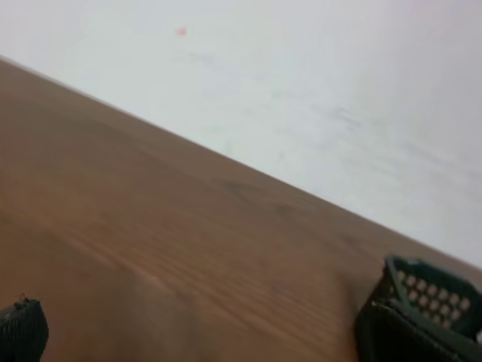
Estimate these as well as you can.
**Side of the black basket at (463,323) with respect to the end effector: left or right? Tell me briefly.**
Looks like right.

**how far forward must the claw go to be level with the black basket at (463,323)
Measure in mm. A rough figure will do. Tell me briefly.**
Something like 192 mm.

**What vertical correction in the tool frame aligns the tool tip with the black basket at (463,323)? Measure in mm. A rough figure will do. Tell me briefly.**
Just 202 mm down.

